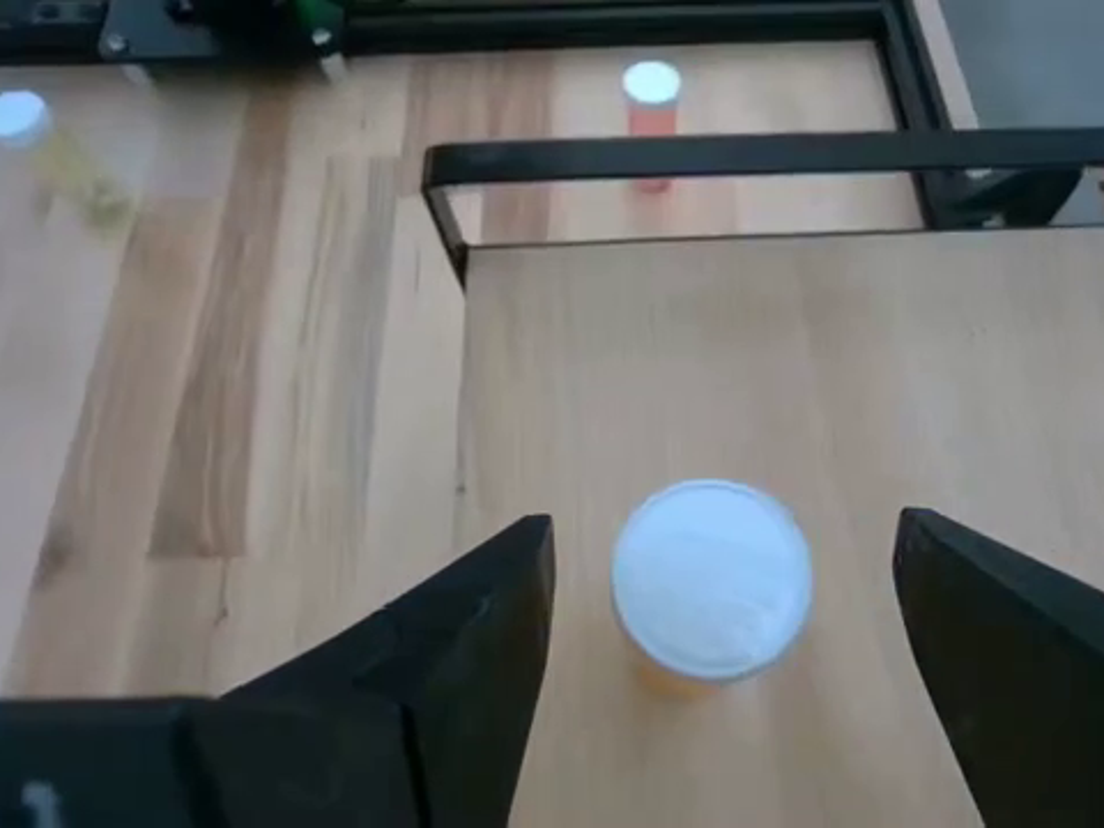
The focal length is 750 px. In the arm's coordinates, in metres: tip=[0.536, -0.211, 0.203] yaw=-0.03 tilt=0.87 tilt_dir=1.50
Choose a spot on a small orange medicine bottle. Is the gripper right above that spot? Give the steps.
Small orange medicine bottle: pixel (711, 583)
Where the gripper would land: (727, 544)
Gap right in the image ≈ -0.004 m
Gap up in the image ≈ -0.009 m
Image right, in the arm's axes = (cos(yaw), sin(yaw)) = (cos(-0.03), sin(-0.03)) = (1.000, -0.030)
Image up, in the arm's axes = (-sin(yaw), cos(yaw)) = (0.030, 1.000)
Move = gap right × image right + gap up × image up = -0.004 × (1.000, -0.030) + (-0.009) × (0.030, 1.000) = (-0.004, -0.009) m
Target = tip + move = (0.536, -0.211) + (-0.004, -0.009) = (0.532, -0.220) m
Length of the move = √((-0.004)² + (-0.009)²) = 0.010 m
Lined up (within 0.02 m)? 0.010 < 0.02, so yes
